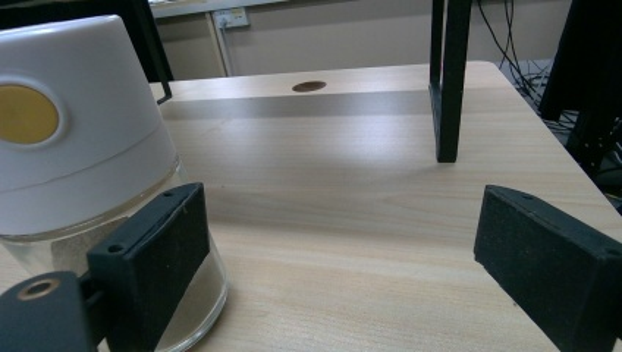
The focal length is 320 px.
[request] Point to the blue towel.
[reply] Not visible.
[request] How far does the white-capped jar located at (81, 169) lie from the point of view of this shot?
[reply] 5 inches.
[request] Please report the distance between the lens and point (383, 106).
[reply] 18 inches.
